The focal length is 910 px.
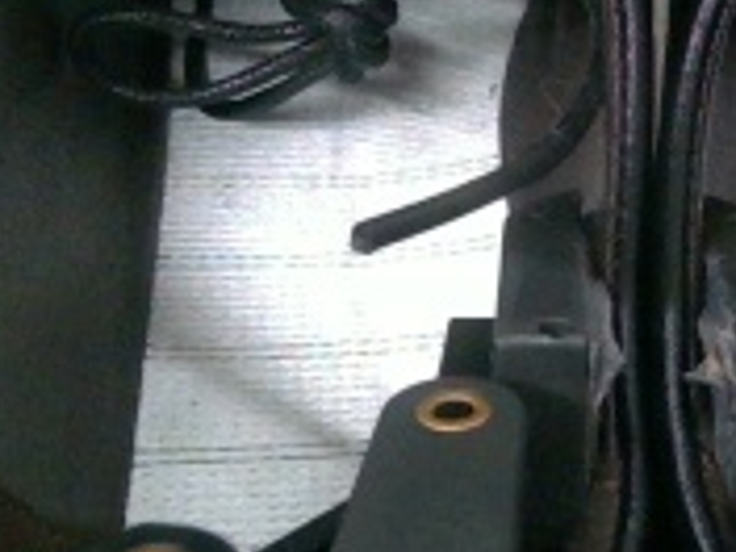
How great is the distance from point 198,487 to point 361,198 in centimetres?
6.8

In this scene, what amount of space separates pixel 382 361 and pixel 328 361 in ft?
0.037

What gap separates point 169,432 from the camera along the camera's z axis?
0.638 ft

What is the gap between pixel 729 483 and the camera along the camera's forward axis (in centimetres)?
7.8

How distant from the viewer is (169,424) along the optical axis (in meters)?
0.195

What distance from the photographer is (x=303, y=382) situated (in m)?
0.193

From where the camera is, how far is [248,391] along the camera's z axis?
7.66 inches

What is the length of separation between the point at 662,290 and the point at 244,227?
13.3 centimetres

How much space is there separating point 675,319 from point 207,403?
129 millimetres

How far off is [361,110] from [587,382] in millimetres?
141

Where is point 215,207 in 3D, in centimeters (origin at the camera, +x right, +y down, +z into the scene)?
(-3.2, -1.5, 20.8)

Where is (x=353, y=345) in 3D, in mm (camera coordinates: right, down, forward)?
(-2, 14, 194)

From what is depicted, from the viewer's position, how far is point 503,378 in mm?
80

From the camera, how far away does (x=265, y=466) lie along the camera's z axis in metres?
0.188

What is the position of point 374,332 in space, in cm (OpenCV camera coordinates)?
(0.2, 1.2, 19.4)

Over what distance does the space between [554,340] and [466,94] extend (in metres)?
0.135

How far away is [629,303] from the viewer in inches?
3.40

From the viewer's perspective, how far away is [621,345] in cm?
8.6
